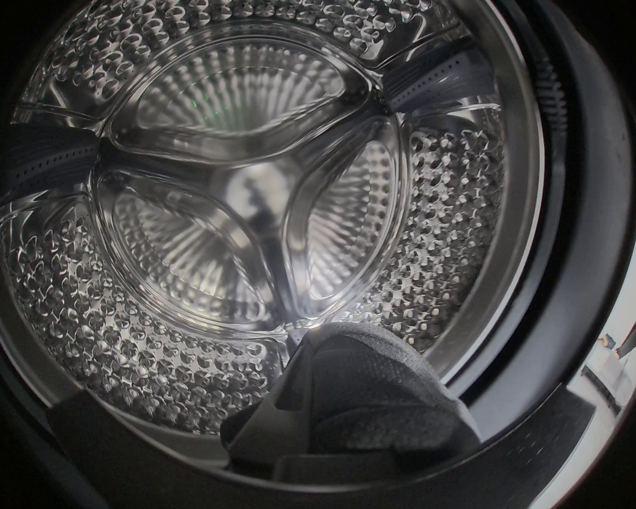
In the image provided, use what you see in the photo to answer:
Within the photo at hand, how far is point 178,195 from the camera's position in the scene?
0.174 m

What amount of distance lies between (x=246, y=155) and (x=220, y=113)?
0.214 ft

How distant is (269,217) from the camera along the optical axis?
0.692ft

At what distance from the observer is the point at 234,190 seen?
18.9 cm

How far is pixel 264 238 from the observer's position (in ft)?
0.720

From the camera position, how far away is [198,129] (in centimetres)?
15.6

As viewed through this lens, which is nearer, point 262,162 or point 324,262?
point 262,162

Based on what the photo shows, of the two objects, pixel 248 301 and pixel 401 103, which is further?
pixel 248 301

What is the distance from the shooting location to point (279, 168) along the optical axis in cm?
19.7

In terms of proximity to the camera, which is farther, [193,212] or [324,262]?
[324,262]

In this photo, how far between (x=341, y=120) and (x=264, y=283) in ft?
0.883

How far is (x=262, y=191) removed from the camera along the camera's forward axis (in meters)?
0.199

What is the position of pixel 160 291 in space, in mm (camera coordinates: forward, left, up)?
(147, 174, -42)

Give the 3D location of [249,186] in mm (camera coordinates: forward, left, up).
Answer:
(193, 83, 81)

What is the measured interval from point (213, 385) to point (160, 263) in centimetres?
18.8

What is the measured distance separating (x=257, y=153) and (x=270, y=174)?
30 millimetres

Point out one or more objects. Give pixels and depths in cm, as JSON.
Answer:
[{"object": "drum", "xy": [232, 199], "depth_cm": 19.2}]

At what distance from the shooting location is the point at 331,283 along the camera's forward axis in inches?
12.72
